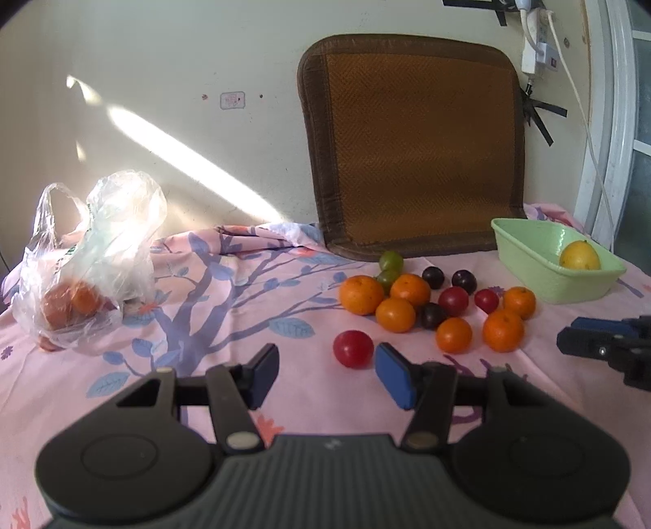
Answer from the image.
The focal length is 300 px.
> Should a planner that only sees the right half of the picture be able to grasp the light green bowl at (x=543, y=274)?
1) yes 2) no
1
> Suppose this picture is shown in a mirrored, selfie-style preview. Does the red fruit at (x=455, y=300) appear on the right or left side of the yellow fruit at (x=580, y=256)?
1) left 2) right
2
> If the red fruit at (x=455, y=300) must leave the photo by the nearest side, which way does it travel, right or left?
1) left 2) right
2
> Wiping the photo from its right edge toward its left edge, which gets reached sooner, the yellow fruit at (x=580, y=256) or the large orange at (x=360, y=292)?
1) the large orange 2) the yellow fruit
2
